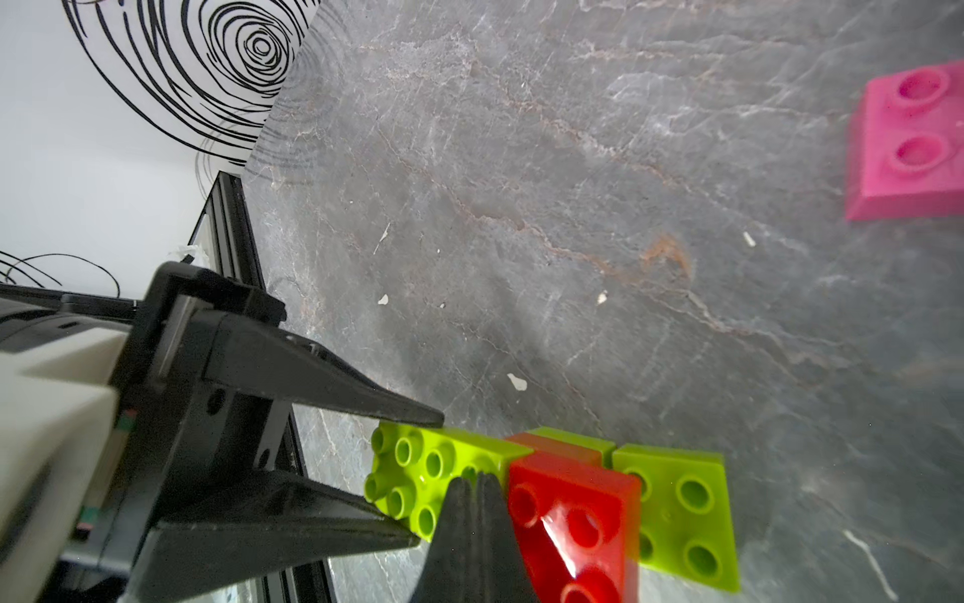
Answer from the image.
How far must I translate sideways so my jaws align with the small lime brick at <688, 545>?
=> Around 61 millimeters to the right.
